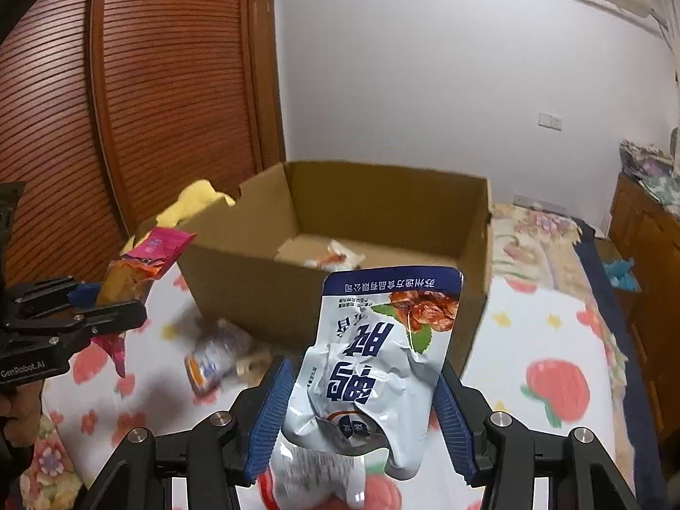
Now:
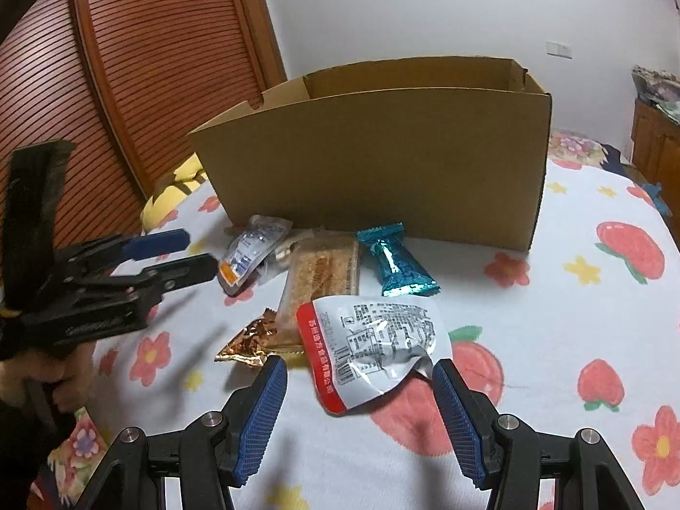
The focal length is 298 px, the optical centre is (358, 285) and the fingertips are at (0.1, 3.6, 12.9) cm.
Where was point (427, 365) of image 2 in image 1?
[342, 492]
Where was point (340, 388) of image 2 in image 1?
[278, 499]
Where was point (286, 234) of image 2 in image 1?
[246, 351]
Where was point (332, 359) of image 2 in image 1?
[273, 476]
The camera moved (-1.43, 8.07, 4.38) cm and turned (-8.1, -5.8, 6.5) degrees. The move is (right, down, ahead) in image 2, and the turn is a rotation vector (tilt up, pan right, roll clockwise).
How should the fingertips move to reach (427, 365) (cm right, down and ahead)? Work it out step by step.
Same point in image 1: (342, 492)
Lens distortion: too large to triangulate
Depth ≈ 15.9 cm
Right of the camera ≈ 3.8 cm
Down from the camera ≈ 4.5 cm
From the fingertips = (right, down, depth) - fingertips = (3.8, 4.5, 15.9) - (0.1, 3.6, 12.9) = (3.7, 0.9, 3.0) cm
Between the fingers? no
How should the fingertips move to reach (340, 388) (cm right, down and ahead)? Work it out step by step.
Same point in image 1: (278, 499)
Lens distortion: too large to triangulate
Depth ≈ 15.2 cm
Right of the camera ≈ -1.0 cm
Down from the camera ≈ 5.5 cm
From the fingertips = (right, down, depth) - fingertips = (-1.0, 5.5, 15.2) - (0.1, 3.6, 12.9) = (-1.1, 1.9, 2.3) cm
Between the fingers? no
